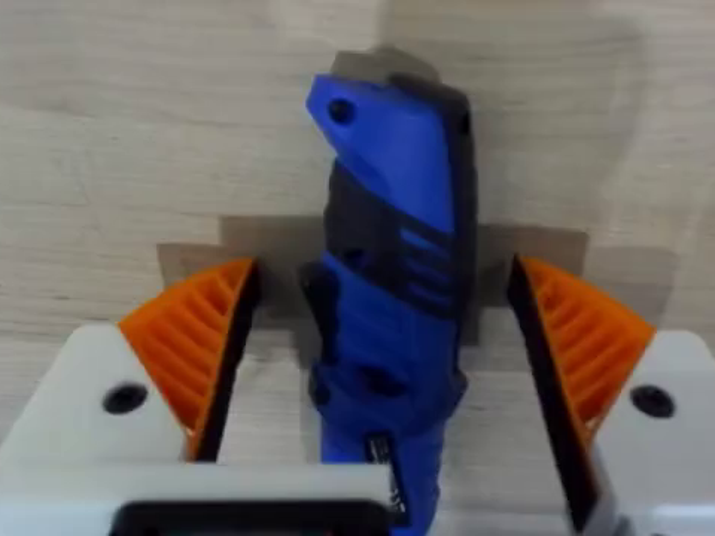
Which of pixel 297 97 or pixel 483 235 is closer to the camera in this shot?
pixel 297 97

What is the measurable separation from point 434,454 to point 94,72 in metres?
0.178

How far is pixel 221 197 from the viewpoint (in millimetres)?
192

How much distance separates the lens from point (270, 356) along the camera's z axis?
226mm

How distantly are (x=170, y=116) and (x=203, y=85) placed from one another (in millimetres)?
15

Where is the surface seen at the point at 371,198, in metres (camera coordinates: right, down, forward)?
(0.005, -0.022, 0.174)

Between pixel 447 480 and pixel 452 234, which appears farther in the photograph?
pixel 447 480

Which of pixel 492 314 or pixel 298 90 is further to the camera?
pixel 492 314

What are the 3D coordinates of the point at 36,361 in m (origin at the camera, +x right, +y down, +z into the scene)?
(-0.130, 0.038, 0.226)

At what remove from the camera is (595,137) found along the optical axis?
18.2 cm

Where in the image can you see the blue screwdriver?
(393,270)

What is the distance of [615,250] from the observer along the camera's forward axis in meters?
0.203

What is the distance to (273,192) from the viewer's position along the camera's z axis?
0.628ft

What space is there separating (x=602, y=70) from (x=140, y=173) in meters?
0.157

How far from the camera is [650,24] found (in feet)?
0.540

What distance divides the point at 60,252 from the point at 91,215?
0.021m

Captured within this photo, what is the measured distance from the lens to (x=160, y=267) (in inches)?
8.11

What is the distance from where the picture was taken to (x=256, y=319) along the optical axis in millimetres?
216
